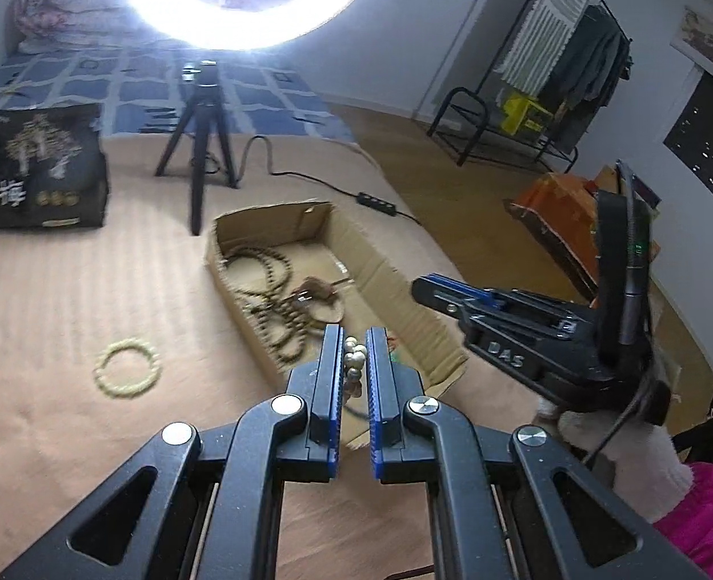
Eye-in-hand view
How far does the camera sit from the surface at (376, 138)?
1.64 m
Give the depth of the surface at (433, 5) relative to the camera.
1.44 m
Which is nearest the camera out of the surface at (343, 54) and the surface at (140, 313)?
the surface at (140, 313)
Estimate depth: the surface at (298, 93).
0.85 m
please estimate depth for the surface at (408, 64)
1.74 m
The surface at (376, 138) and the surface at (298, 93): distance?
0.86 m
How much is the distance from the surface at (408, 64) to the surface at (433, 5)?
0.41 m
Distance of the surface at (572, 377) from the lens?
0.13 m
